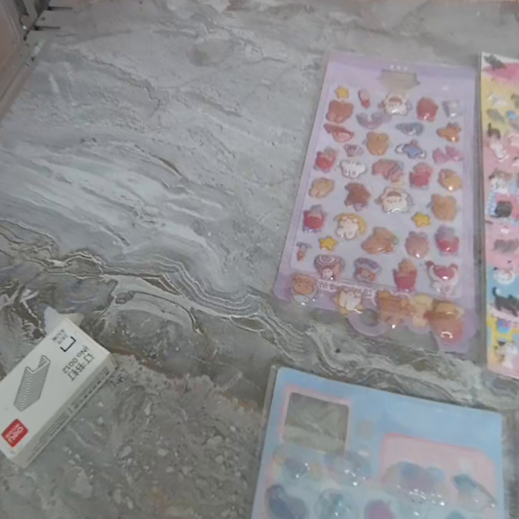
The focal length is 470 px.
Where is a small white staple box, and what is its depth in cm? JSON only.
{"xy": [42, 394], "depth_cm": 20.0}
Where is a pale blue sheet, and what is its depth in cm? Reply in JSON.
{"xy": [369, 507], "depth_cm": 18.1}
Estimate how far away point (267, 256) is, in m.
0.246
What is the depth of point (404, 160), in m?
0.276
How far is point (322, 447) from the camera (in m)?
0.193
